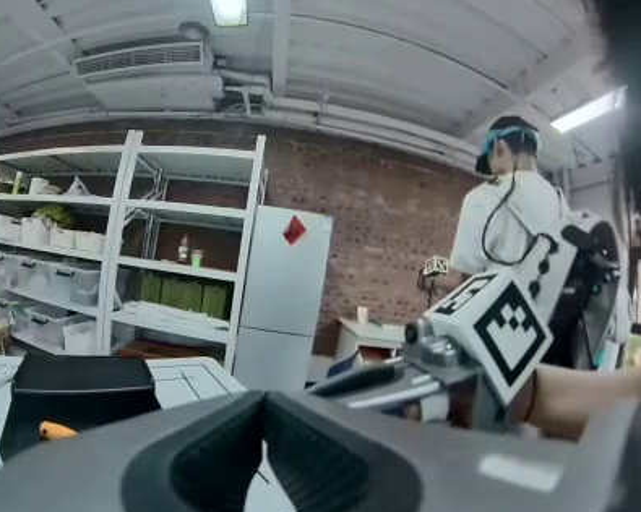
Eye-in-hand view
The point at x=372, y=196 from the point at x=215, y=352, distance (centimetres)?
approx. 206 centimetres
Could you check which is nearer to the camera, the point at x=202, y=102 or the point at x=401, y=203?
the point at x=202, y=102
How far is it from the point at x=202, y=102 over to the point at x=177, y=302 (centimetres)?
approx. 186 centimetres
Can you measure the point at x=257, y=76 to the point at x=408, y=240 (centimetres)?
approx. 208 centimetres
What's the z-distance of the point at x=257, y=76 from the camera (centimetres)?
approx. 183 centimetres
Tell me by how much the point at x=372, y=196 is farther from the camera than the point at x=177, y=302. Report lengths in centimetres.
approx. 84 centimetres
